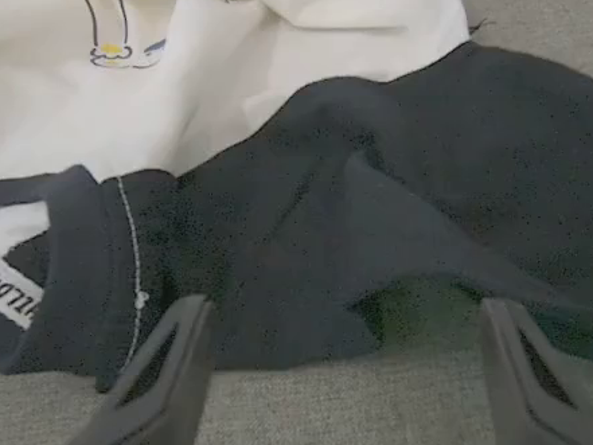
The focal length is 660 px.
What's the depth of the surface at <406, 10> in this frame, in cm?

26.0 cm

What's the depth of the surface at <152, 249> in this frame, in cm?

17.3 cm

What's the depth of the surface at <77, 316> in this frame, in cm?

15.9 cm

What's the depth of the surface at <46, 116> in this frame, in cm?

26.6 cm

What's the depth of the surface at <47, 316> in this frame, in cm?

15.7 cm

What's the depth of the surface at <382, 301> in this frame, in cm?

17.9 cm

